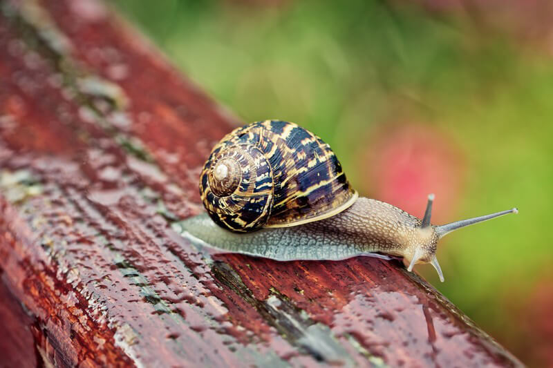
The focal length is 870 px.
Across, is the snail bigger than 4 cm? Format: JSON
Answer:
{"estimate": false}
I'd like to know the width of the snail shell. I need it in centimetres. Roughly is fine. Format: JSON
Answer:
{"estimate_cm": 3}
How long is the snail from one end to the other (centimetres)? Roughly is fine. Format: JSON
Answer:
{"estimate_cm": 6}
